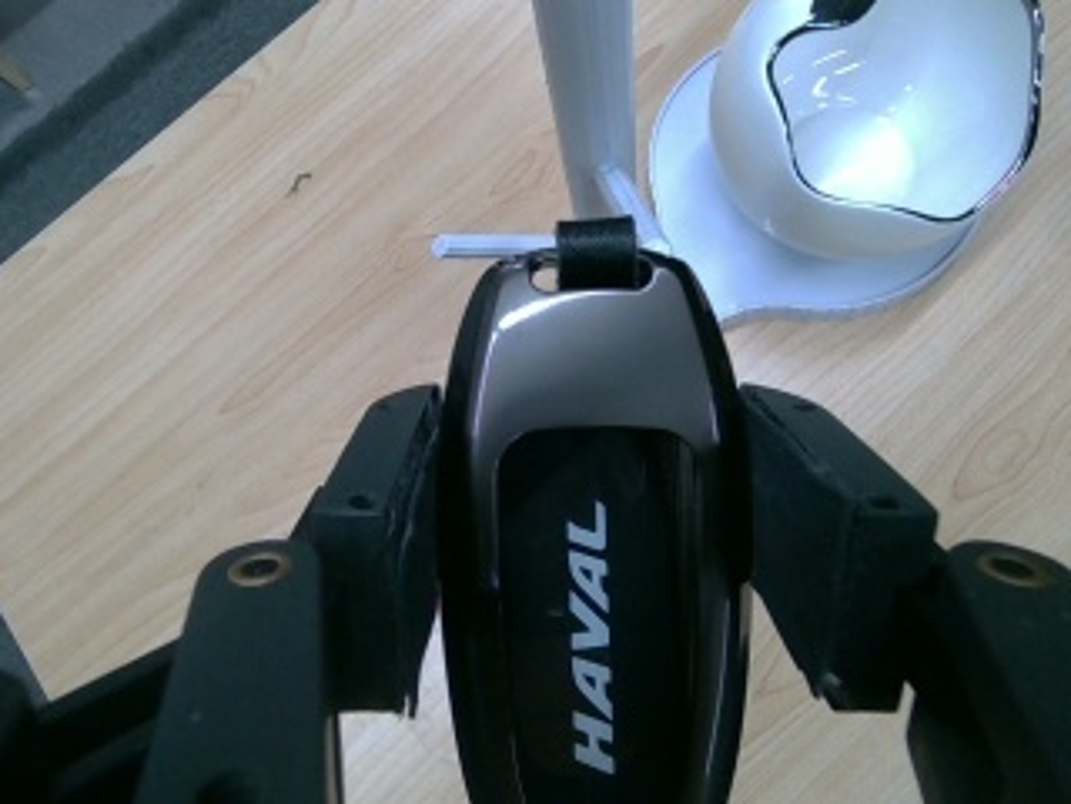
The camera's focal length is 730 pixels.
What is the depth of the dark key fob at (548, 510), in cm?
9.6
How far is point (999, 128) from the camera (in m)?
0.317
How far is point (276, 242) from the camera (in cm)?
42.2
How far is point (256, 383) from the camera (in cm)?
40.1
